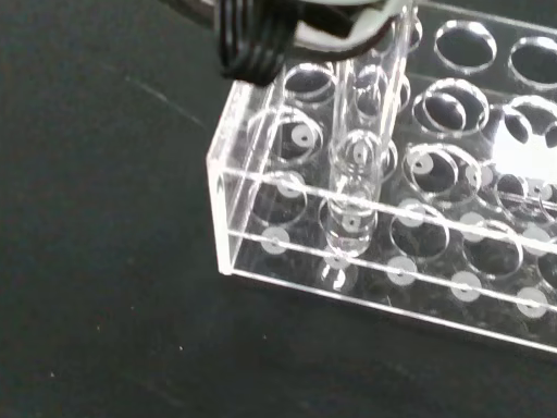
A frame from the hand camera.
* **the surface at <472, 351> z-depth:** 234 millimetres
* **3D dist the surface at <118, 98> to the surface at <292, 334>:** 124 millimetres
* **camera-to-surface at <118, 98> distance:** 281 millimetres
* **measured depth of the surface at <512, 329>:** 236 millimetres
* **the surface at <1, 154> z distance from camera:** 266 millimetres
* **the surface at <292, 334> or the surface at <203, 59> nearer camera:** The surface at <292, 334>
